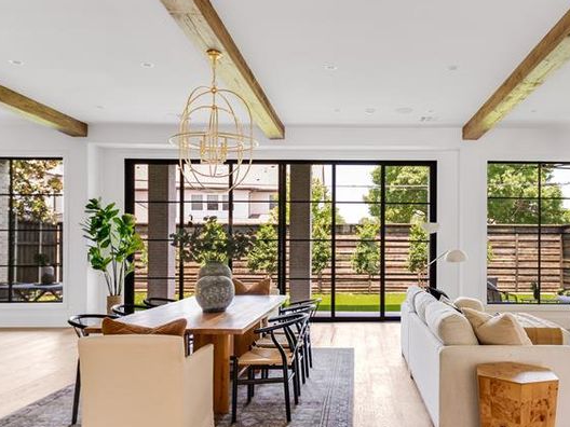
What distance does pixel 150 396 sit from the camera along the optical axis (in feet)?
8.90

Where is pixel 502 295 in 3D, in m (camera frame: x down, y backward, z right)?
(1.26, -7.33, 3.33)

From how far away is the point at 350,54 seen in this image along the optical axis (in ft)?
15.2

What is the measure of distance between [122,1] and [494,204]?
575 centimetres

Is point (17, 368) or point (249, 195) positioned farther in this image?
point (249, 195)

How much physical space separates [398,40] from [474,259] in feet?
12.8

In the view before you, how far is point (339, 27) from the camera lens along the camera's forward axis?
13.4 feet

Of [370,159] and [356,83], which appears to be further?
[370,159]

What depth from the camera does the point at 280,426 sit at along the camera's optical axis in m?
3.33

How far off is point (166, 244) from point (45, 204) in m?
1.81

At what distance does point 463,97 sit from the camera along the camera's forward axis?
5.76m

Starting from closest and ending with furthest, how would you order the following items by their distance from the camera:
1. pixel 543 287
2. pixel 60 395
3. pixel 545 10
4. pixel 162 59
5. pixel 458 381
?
pixel 458 381
pixel 545 10
pixel 60 395
pixel 162 59
pixel 543 287

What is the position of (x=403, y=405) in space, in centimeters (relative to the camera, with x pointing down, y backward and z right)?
(145, -366, 89)

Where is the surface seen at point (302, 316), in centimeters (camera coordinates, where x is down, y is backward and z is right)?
(80, -389, 15)

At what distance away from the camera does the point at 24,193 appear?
8.28 metres

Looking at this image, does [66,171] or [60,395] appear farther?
[66,171]

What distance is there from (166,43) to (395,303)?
17.3 feet

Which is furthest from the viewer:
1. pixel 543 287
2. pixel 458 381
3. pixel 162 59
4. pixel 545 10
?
pixel 543 287

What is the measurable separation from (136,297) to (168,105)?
3.33 m

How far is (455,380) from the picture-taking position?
278cm

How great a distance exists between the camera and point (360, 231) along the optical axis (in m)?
7.93

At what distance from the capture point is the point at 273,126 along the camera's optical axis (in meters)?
6.80

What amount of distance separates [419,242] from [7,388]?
5.56 meters
